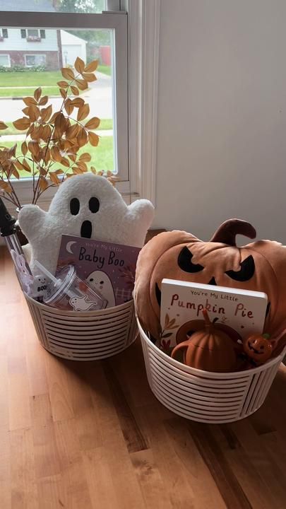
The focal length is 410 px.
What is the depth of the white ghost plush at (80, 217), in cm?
78.0
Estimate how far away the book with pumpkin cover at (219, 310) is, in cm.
61.4
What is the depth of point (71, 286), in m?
0.734
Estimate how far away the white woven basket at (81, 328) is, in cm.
75.7
